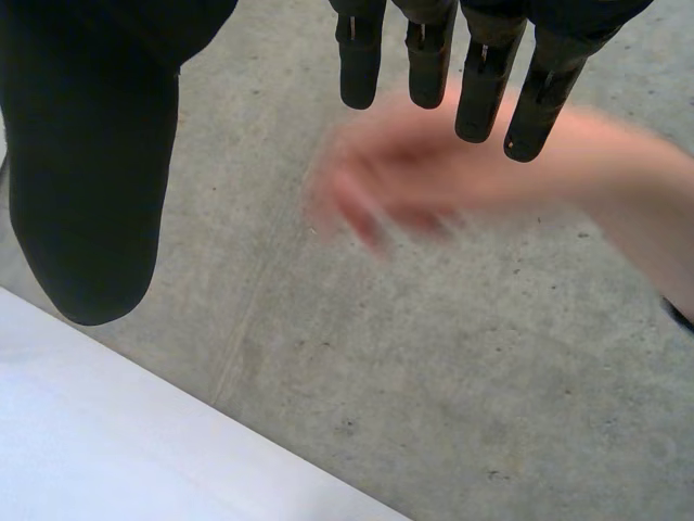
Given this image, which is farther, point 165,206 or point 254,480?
point 165,206

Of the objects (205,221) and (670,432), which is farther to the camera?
(205,221)

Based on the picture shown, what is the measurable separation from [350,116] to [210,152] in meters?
0.241

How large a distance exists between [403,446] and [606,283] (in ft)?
1.138

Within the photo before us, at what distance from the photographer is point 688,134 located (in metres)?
0.505

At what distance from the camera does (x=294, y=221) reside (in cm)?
66.3

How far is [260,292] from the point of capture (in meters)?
0.668

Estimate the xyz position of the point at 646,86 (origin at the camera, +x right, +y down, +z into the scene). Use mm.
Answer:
(371, -208, 517)

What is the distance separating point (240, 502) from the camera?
47.5 cm

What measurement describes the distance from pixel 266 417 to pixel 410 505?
242 mm

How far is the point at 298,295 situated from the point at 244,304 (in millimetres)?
91

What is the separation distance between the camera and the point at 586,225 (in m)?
0.555

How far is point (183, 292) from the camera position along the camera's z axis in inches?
27.62

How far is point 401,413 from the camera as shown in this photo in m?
0.602

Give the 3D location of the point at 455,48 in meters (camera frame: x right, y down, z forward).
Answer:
(0.165, -0.305, 0.620)

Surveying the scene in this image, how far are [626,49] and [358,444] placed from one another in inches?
24.70

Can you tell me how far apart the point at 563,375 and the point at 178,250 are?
60.4 cm

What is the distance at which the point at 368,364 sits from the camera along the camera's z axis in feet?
2.029

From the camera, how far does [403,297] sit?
612 millimetres

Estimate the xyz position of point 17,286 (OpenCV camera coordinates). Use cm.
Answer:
(-60.5, 5.4, 78.7)

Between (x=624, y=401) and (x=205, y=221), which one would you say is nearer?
(x=624, y=401)
